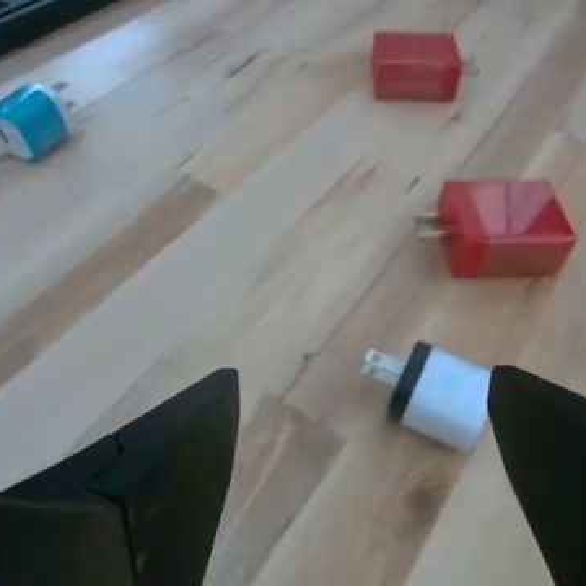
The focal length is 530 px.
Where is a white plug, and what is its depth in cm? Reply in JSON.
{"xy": [438, 383], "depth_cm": 20.0}
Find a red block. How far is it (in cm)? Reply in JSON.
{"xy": [415, 59], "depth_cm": 34.8}
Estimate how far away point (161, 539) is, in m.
0.067
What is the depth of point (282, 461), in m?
0.210
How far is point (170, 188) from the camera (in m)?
0.303
